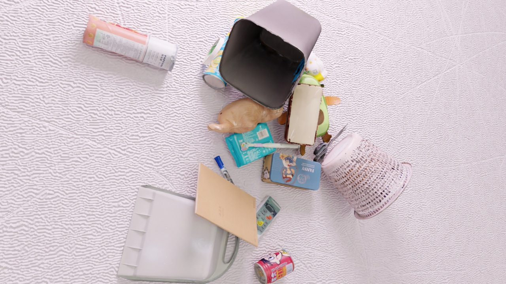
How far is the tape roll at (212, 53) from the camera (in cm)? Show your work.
Endpoints: (222, 37), (205, 65)
True span ≈ 8.8 cm
Apparent span = √((222 − 205)² + (65 − 37)²) = 33 px
Focal length ≈ 360 px
Distance = focal length × true span / apparent span = 360 × 8.8 / 33 = 96.0 cm
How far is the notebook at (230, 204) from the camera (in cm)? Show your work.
Endpoints: (200, 163), (257, 246)
True span ≈ 24.9 cm
Apparent span = √((257 − 200)² + (246 − 163)²) = 101 px
Distance = focal length × true span / apparent span = 360 × 24.9 / 101 = 88.8 cm
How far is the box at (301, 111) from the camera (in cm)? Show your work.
Endpoints: (307, 84), (299, 144)
True span ≈ 16.8 cm
Apparent span = √((307 − 299)² + (144 − 84)²) = 61 px
Distance = focal length × true span / apparent span = 360 × 16.8 / 61 = 99.1 cm
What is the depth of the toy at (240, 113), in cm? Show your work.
Endpoints: (207, 127), (282, 108)
True span ≈ 20.6 cm
Apparent span = √((282 − 207)² + (127 − 108)²) = 77 px
Distance = focal length × true span / apparent span = 360 × 20.6 / 77 = 96.3 cm
